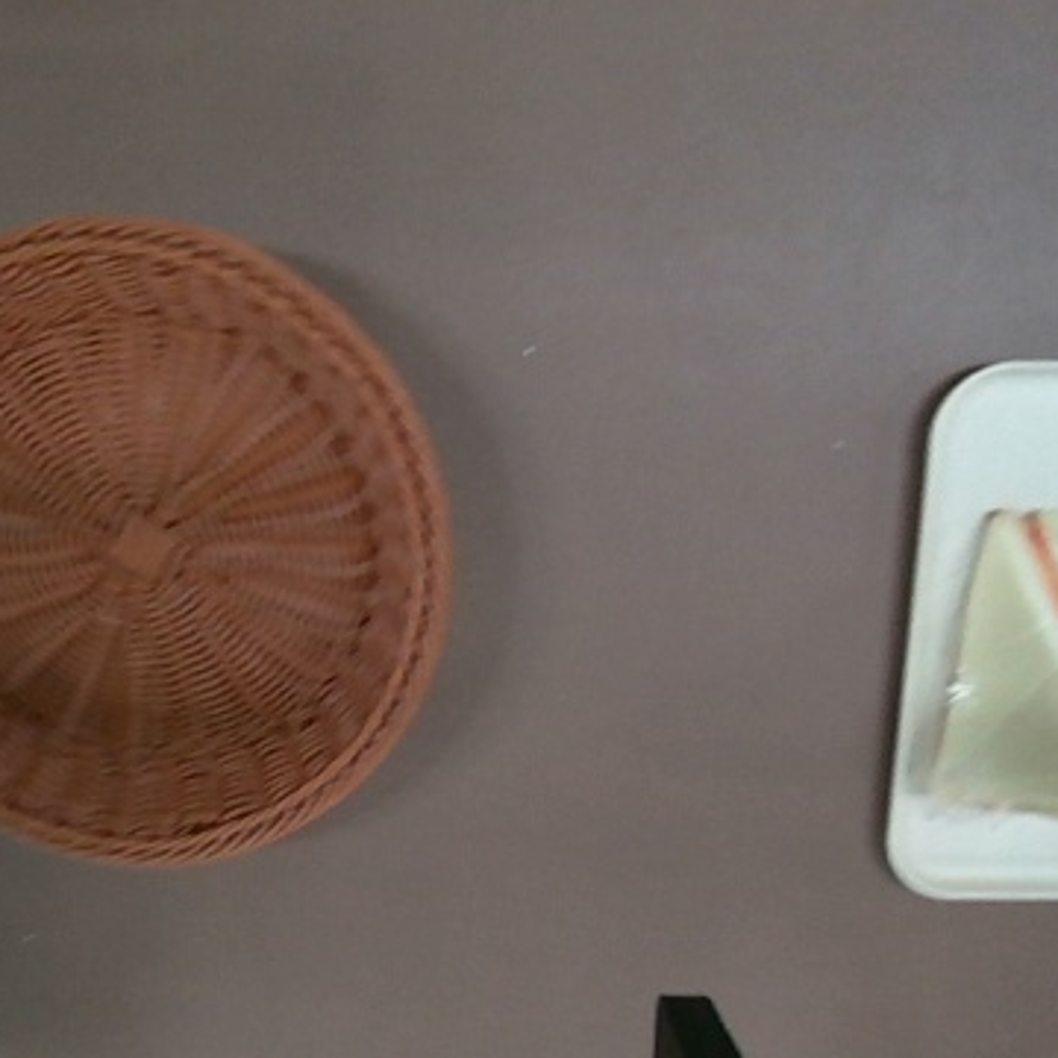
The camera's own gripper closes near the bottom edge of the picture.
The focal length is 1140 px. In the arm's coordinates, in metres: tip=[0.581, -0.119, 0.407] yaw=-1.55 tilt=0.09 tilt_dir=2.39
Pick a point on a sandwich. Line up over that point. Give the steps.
Sandwich: at (1056, 677)
Going straight down, the gripper lands at: (432, 583)
Gap right in the picture ≈ 0.274 m
Gap up in the picture ≈ -0.044 m
Picture right, in the arm's axes = (cos(yaw), sin(yaw)) = (cos(-1.55), sin(-1.55)) = (0.021, -1.000)
Picture up, in the arm's axes = (-sin(yaw), cos(yaw)) = (1.000, 0.021)
Move = gap right × picture right + gap up × picture up = 0.274 × (0.021, -1.000) + (-0.044) × (1.000, 0.021) = (-0.038, -0.275) m
New position = tip + move = (0.581, -0.119) + (-0.038, -0.275) = (0.543, -0.394) m
Length of the move = √((-0.038)² + (-0.275)²) = 0.278 m
Lined up already (within 0.02 m)? 0.278 ≥ 0.02, so no
